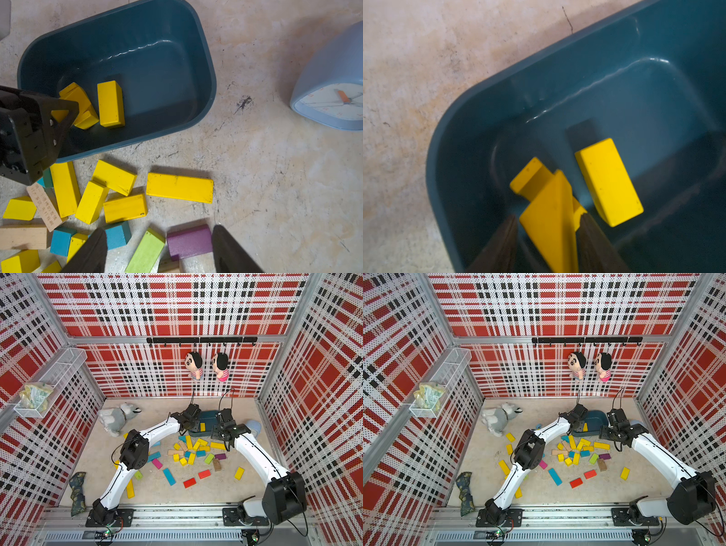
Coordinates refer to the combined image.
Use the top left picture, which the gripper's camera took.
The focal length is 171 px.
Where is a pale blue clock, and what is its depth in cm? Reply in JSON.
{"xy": [347, 81], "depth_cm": 16.2}
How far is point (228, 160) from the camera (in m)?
0.247
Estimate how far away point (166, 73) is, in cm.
26.9
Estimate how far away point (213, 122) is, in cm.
25.6
